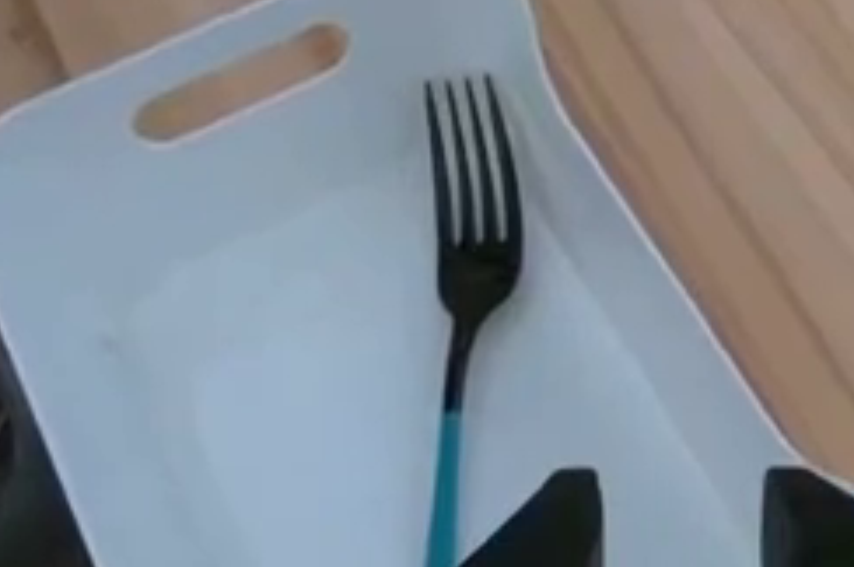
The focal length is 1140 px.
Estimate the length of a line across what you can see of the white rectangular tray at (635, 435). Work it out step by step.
True span ≈ 15.0 cm
Edges: (94, 555), (690, 303)
Apparent span = sqrt((690 - 94)^2 + (555 - 303)^2) = 647 px
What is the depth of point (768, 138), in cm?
35.9
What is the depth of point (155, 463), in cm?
30.5
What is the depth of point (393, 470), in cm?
30.7
